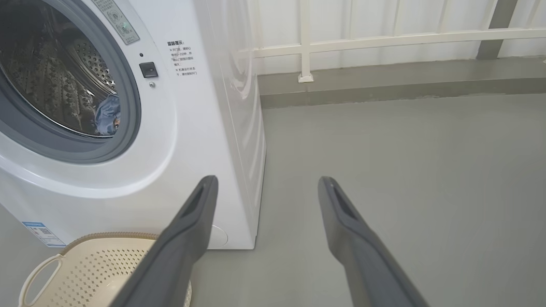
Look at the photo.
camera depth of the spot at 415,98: 103.6 cm
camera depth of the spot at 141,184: 47.5 cm
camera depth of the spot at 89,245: 52.4 cm
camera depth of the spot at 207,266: 57.8 cm
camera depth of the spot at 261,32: 105.0 cm
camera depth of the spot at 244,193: 50.8 cm
